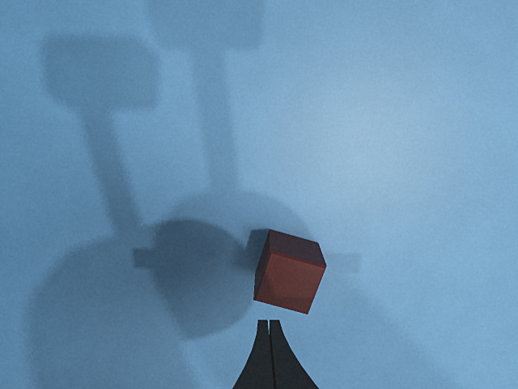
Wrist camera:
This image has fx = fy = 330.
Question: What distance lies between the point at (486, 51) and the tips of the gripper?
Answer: The fingertips are 18.8 cm from the point at (486, 51).

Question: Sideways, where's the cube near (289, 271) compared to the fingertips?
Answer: 1.4 cm right to line up with the cube near (289, 271).

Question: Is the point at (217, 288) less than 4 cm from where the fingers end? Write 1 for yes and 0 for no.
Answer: 0

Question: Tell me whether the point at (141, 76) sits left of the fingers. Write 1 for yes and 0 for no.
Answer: 1

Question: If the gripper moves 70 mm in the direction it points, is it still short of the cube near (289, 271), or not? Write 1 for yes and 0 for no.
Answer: 0

